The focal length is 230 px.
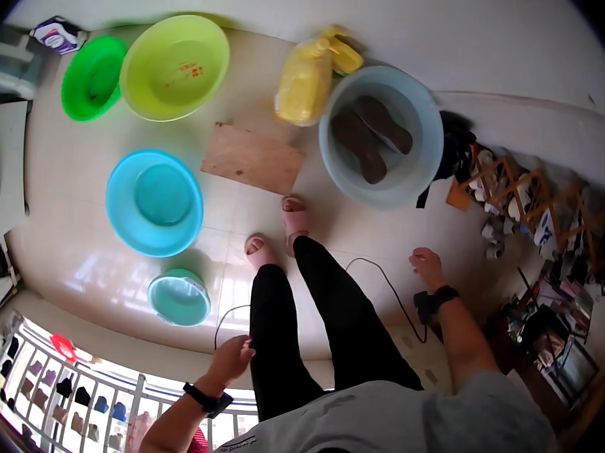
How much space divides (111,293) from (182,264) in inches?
35.42

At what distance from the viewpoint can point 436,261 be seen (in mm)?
494

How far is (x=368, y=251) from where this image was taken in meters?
0.978

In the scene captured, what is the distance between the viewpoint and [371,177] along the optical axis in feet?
2.537

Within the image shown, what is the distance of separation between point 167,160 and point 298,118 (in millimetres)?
405

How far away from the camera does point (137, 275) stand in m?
1.406

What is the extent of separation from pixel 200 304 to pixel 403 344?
115.8 cm

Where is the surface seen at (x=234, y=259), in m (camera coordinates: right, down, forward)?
(-0.271, 0.134, 0.894)

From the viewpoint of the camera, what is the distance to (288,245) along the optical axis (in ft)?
2.855

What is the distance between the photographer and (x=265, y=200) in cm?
82.7

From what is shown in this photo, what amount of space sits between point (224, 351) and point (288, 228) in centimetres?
52.8

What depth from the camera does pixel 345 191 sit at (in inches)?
29.20

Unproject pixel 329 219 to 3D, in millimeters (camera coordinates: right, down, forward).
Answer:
(107, -27, 917)

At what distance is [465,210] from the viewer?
41.70 inches

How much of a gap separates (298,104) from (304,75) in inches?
3.01

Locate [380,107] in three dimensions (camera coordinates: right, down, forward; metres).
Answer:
(0.271, -0.408, 0.696)

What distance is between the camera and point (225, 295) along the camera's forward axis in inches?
69.08

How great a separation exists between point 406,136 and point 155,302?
1164 millimetres
